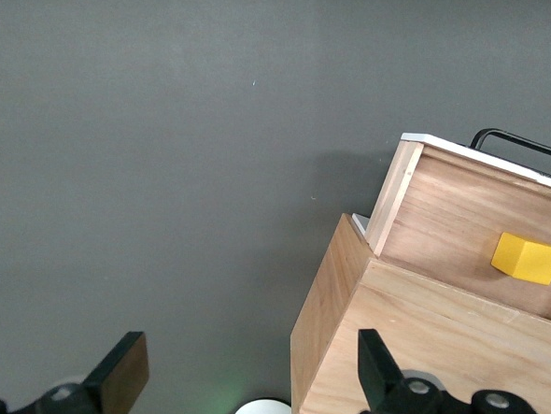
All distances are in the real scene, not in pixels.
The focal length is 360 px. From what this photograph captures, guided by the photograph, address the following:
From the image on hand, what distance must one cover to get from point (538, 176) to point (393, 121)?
222 mm

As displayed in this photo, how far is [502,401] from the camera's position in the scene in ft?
0.304

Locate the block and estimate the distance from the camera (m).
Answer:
(527, 258), 0.444 m

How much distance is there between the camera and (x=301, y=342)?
578 mm

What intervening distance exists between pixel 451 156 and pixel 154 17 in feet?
1.521

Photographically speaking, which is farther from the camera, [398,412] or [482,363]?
[482,363]

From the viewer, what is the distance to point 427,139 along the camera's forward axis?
39.5 centimetres

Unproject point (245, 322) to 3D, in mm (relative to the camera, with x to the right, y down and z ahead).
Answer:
(-57, 217, 671)

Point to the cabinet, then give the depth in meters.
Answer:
(423, 354), 0.431 meters

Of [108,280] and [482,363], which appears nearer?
[482,363]

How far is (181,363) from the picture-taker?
27.56 inches

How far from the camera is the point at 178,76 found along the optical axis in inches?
22.25

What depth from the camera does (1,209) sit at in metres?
0.632

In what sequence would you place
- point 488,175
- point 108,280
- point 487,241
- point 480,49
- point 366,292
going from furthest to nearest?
point 108,280 → point 480,49 → point 487,241 → point 488,175 → point 366,292

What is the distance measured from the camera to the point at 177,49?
555 millimetres

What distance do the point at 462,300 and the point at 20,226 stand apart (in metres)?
0.711

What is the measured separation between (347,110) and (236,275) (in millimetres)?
337

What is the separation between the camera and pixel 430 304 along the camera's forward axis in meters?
0.414

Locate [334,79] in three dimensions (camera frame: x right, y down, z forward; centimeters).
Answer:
(9.1, -19.4, 55.8)
